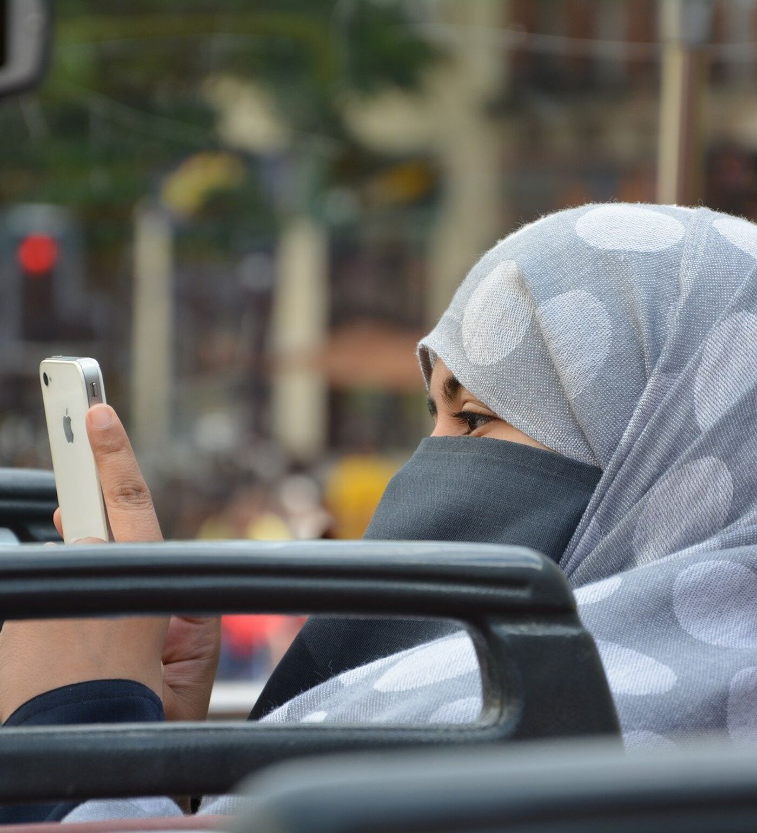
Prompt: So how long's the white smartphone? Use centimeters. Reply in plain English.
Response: It's about 10.3 centimeters long.

